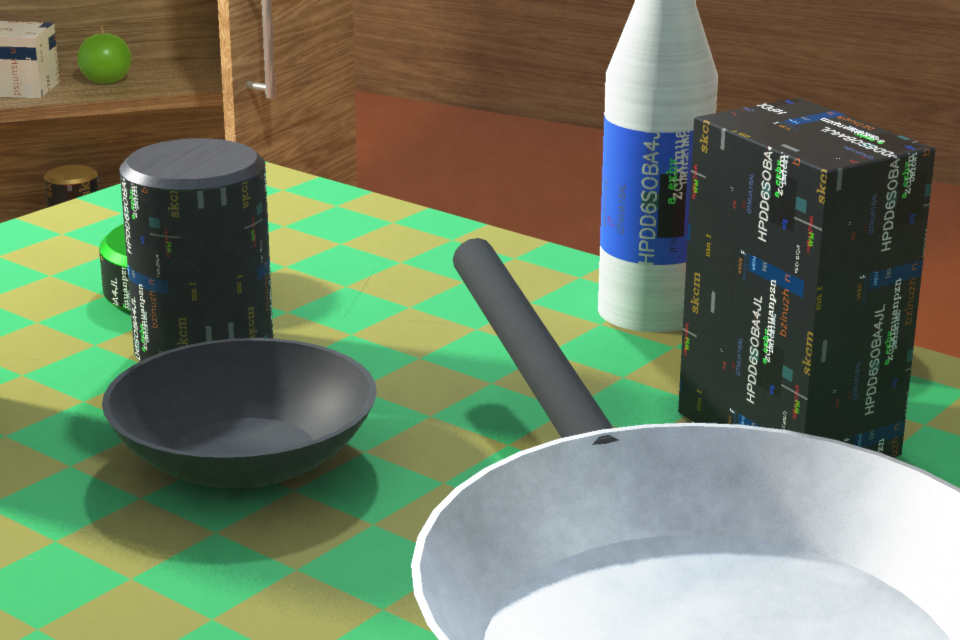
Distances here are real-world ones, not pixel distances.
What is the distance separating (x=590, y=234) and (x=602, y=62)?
2.039ft

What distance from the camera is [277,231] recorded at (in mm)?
1133

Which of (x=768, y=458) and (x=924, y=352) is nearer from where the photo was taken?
(x=768, y=458)

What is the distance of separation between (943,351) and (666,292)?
1.784m

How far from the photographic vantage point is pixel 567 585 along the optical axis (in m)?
0.744

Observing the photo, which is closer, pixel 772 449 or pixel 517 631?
pixel 517 631

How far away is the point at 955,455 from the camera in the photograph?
2.822 ft

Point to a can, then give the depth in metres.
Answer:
(196,244), 0.899 metres

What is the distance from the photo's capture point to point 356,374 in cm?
86.8

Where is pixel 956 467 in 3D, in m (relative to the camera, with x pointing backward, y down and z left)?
(-0.849, 0.070, -0.225)

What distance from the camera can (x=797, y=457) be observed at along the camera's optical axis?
0.779 m

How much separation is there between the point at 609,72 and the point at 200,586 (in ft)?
1.217

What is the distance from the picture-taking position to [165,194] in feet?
2.918

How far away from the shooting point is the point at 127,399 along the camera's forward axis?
85.4 centimetres

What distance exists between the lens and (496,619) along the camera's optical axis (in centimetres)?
72.1

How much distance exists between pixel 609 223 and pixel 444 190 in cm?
234.2

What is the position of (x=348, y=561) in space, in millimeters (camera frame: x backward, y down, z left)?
(-769, 103, 56)

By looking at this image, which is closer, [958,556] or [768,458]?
[958,556]
